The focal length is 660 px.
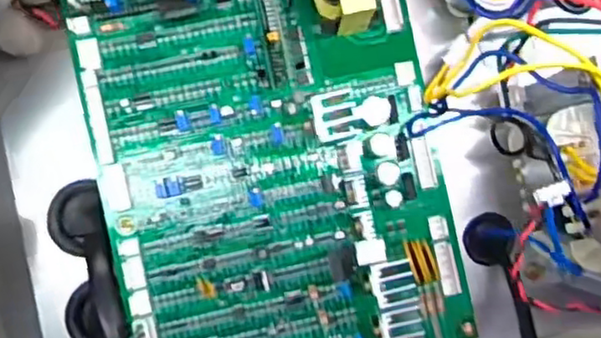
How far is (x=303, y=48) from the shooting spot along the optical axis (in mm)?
352

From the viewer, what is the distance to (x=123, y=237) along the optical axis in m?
0.348

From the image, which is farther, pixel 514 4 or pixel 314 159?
pixel 314 159

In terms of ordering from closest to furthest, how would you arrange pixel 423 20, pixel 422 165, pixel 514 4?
pixel 514 4
pixel 422 165
pixel 423 20

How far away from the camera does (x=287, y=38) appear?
352mm

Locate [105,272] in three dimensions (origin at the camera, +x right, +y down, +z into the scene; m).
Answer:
(-0.101, 0.054, 0.353)

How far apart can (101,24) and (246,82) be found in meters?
0.080

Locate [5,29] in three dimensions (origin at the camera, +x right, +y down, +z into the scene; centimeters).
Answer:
(-14.4, -6.8, 33.4)

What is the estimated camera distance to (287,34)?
35.1 centimetres

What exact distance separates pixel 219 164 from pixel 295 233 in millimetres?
53

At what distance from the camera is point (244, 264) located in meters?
0.349

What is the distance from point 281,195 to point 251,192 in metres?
0.016

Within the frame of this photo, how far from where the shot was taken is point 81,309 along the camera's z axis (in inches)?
14.46

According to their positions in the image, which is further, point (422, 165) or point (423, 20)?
point (423, 20)

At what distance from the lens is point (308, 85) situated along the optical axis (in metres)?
0.352

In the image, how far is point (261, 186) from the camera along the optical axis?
349mm

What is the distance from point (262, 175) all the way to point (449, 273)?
0.363 ft

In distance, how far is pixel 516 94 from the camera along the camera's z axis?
0.347m

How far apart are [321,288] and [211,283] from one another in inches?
2.26

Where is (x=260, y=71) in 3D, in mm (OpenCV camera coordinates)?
(-21, -52, 351)

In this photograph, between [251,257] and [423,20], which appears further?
[423,20]

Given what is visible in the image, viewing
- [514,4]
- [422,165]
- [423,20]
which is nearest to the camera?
[514,4]

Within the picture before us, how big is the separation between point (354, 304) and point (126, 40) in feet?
0.597
